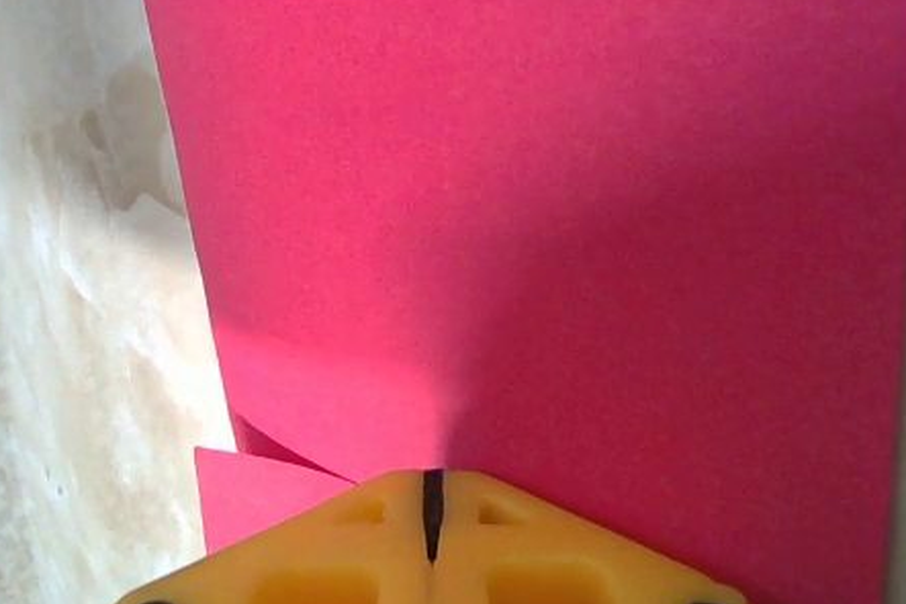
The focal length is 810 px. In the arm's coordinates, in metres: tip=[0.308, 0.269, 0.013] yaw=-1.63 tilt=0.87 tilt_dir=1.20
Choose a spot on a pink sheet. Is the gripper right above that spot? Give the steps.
Pink sheet: at (534, 3)
Spot straight below the gripper: (455, 506)
Gap right in the image ≈ 0.013 m
Gap up in the image ≈ 0.058 m
Image right, in the arm's axes = (cos(yaw), sin(yaw)) = (cos(-1.63), sin(-1.63)) = (-0.059, -0.998)
Image up, in the arm's axes = (-sin(yaw), cos(yaw)) = (0.998, -0.059)
Move = gap right × image right + gap up × image up = 0.013 × (-0.059, -0.998) + 0.058 × (0.998, -0.059) = (0.057, -0.016) m
New position = tip + move = (0.308, 0.269) + (0.057, -0.016) = (0.365, 0.253) m
Distance to move = √(0.057² + (-0.016)²) = 0.059 m
Lined up (within 0.02 m)? 0.059 ≥ 0.02, so no
